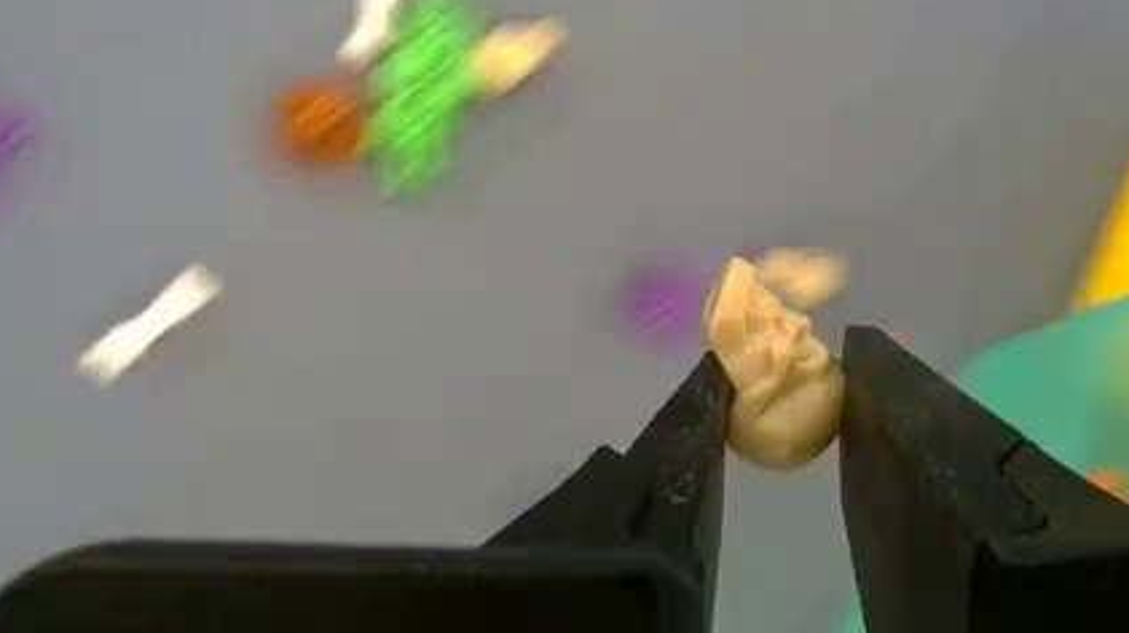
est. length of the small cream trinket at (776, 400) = 2 cm
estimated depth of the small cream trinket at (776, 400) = 10 cm
